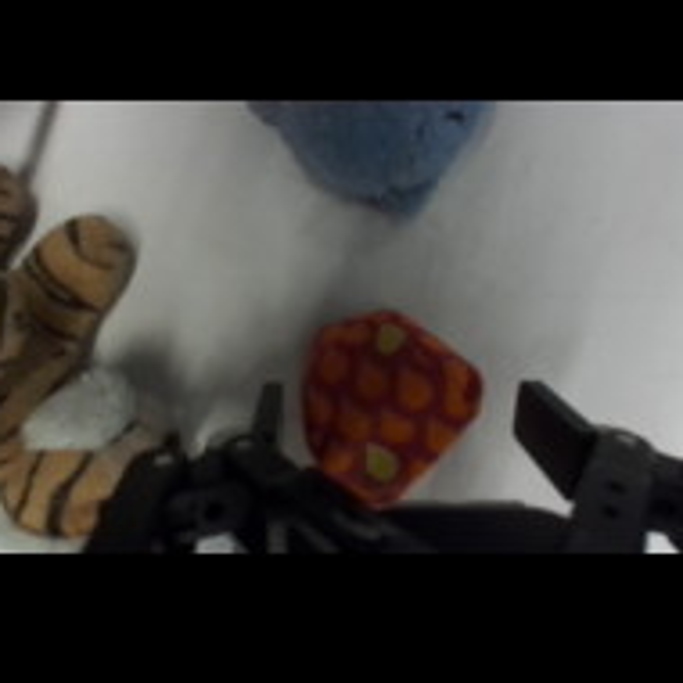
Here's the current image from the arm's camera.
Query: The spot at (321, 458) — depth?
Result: around 0.148 m
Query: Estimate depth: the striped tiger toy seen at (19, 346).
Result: around 0.118 m
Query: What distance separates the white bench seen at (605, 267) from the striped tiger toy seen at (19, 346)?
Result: around 0.231 m
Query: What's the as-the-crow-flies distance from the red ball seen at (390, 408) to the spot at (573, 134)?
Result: around 0.152 m
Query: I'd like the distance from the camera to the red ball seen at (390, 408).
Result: around 0.139 m
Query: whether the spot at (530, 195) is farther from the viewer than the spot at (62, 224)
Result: yes
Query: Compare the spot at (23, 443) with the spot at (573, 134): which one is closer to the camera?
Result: the spot at (23, 443)
